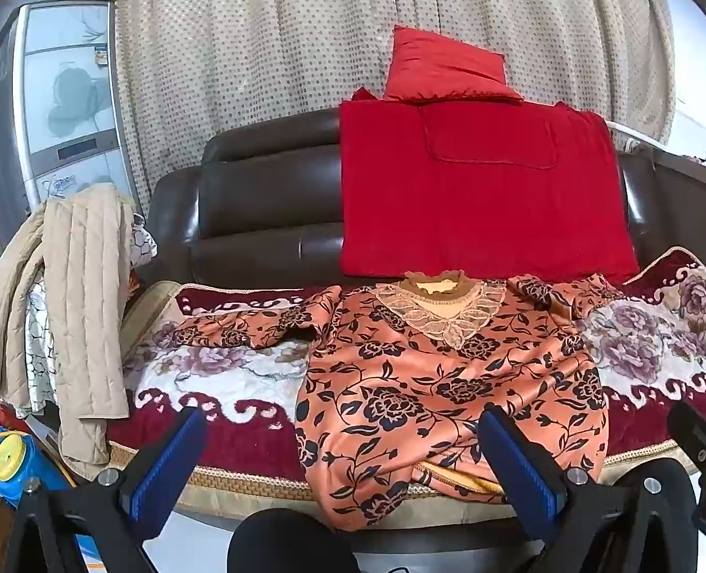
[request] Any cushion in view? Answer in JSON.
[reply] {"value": true}
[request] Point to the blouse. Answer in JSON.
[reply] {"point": [445, 374]}
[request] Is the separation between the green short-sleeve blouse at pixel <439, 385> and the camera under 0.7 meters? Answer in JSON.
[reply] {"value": null}
